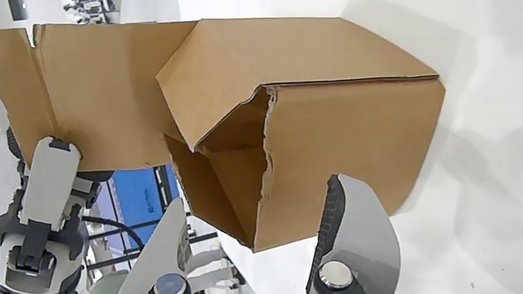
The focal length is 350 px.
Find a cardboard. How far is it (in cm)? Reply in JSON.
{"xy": [296, 129], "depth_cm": 12.6}
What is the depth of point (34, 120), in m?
0.170
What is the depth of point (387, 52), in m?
0.154
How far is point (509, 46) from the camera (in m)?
0.116
